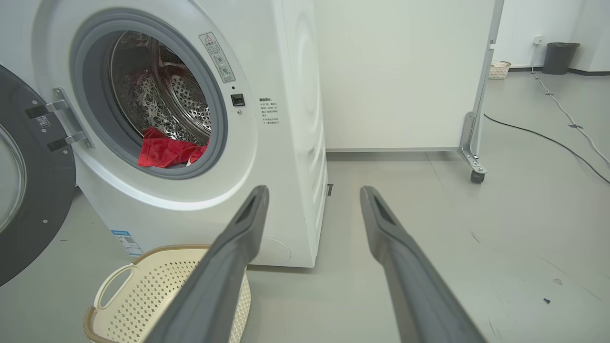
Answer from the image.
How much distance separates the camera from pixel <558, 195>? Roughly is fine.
80 centimetres

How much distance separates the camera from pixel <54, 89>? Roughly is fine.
47 centimetres

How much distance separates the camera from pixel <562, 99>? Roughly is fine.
157 centimetres

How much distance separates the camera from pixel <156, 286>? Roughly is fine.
59 centimetres

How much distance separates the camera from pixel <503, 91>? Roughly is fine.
185 centimetres

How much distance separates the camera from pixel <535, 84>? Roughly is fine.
195 centimetres

